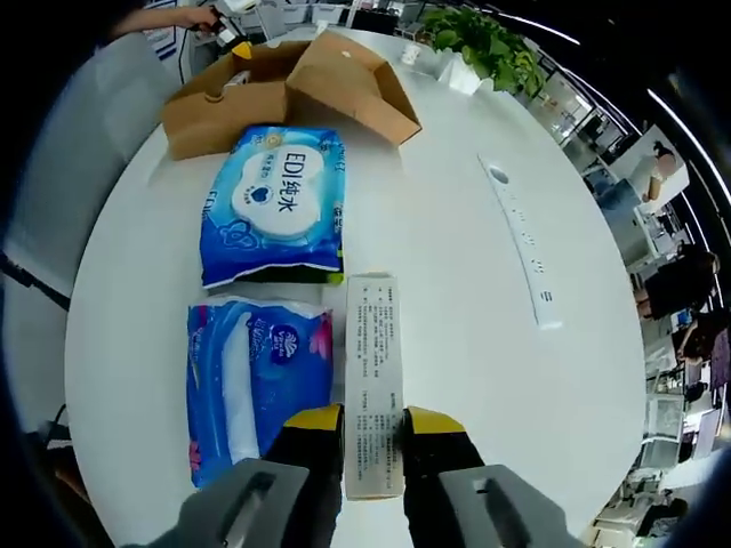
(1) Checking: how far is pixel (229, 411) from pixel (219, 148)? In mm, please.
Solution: 285 mm
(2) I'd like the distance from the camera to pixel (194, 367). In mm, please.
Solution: 102 mm
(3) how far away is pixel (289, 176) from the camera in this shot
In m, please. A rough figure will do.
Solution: 0.18 m
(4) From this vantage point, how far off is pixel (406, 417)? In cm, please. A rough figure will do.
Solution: 10 cm
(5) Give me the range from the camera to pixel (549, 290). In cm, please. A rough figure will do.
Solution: 27 cm
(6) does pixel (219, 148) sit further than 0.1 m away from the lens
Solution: Yep
